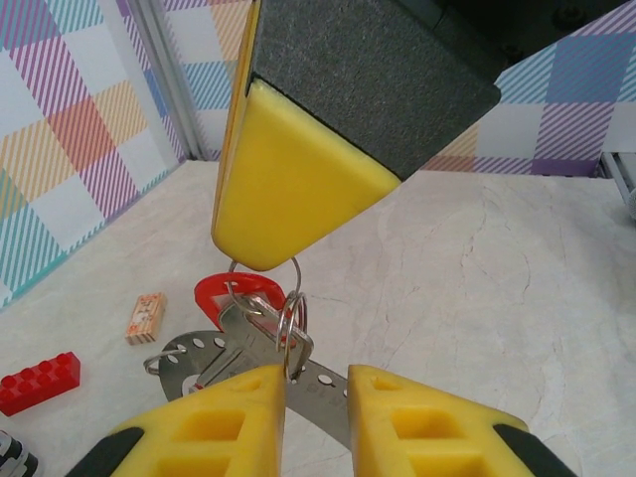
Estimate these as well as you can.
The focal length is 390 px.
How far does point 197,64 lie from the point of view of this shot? 72.8 centimeters
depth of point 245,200 8.0 centimeters
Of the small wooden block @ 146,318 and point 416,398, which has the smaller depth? Point 416,398
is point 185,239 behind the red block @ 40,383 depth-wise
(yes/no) Yes
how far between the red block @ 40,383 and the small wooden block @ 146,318 10.7 centimeters
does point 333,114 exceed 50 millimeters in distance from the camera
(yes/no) Yes
